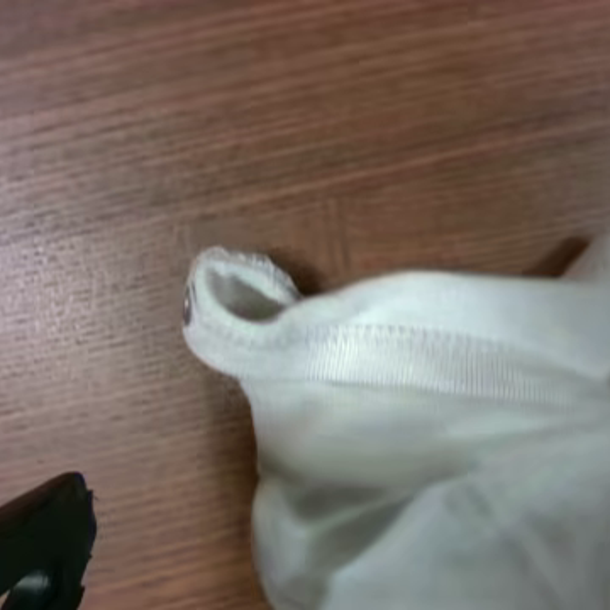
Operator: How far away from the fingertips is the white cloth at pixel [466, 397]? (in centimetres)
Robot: 5.3 cm.
